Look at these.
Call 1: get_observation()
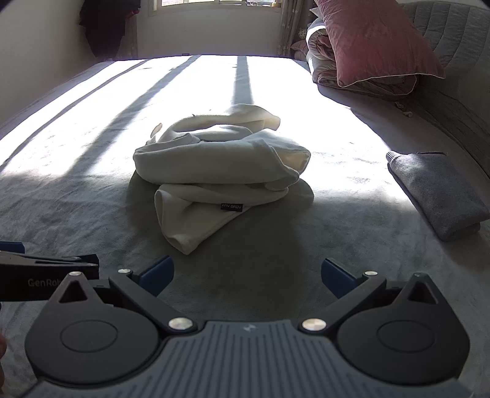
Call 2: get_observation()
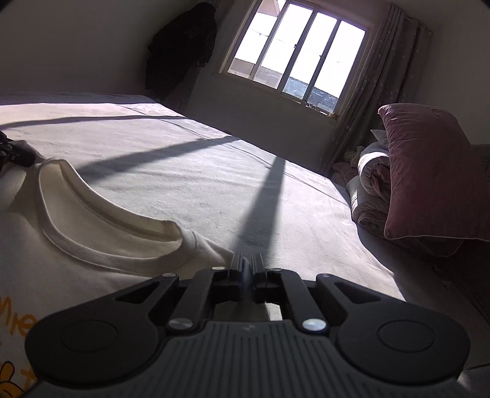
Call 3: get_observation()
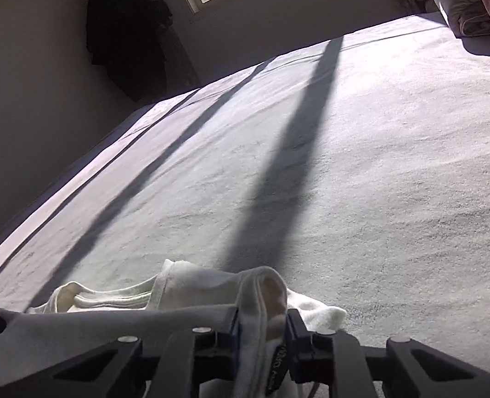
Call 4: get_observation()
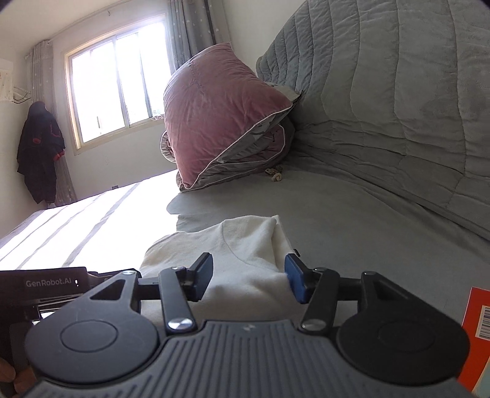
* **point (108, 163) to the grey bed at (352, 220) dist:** 261.7cm
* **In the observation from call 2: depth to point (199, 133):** 101.7cm
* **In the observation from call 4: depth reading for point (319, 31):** 57.1cm
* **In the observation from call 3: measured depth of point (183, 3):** 228.8cm
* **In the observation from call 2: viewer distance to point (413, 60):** 154.7cm
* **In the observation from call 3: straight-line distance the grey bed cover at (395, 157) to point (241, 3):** 236.6cm
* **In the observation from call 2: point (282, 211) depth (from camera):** 51.7cm
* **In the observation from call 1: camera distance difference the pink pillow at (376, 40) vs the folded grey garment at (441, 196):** 25.0cm
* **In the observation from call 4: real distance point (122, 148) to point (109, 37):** 152.8cm
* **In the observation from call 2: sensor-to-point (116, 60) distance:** 148.3cm
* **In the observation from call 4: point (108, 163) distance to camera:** 221.6cm
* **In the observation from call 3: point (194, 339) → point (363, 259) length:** 12.8cm
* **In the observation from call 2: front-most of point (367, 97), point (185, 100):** point (367, 97)
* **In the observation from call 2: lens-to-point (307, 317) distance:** 6.0cm
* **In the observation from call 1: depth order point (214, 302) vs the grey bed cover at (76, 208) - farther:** the grey bed cover at (76, 208)
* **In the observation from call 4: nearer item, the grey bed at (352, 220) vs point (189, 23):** the grey bed at (352, 220)
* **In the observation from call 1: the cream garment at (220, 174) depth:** 24.3cm
